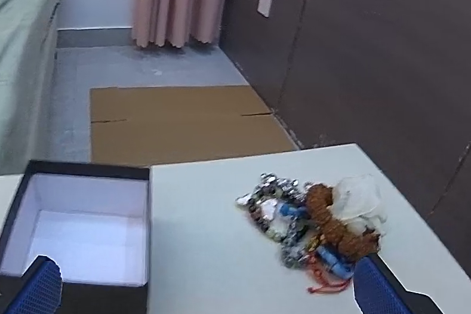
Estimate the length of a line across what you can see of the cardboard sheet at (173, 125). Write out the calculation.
Actual size: about 68.4 cm
Edge pixels: (90, 127), (278, 124)
Size in pixels = sqrt((278 - 90)^2 + (127 - 124)^2) = 188 px
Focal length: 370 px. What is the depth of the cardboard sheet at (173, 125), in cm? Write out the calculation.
Depth = focal length * actual size / size in pixels = 370 * 68.4 / 188 = 134.6 cm
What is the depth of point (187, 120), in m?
1.308
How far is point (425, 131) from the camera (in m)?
0.731
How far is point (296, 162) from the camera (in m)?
0.430
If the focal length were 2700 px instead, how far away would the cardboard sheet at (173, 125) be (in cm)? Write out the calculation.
Depth = focal length * actual size / size in pixels = 2700 * 68.4 / 188 = 982.3 cm
